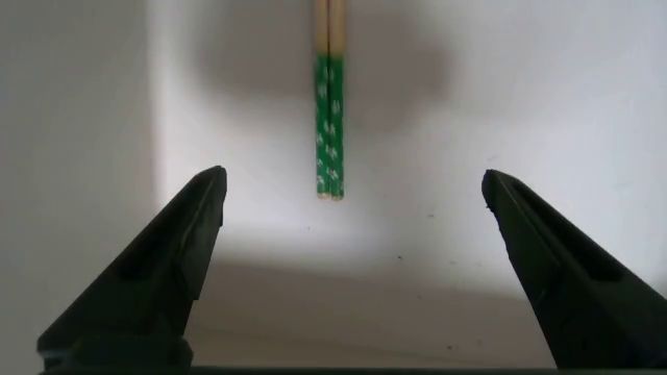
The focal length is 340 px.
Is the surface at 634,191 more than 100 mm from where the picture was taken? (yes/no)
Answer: Yes
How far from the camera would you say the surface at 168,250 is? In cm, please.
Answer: Close to 8.6 cm.
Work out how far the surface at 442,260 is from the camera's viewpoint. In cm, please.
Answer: I'd say 21.7 cm.
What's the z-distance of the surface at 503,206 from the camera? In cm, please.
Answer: The surface at 503,206 sits about 11.3 cm away.
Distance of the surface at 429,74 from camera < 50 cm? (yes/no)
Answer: Yes
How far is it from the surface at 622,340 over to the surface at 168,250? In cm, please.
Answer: Close to 10.2 cm.
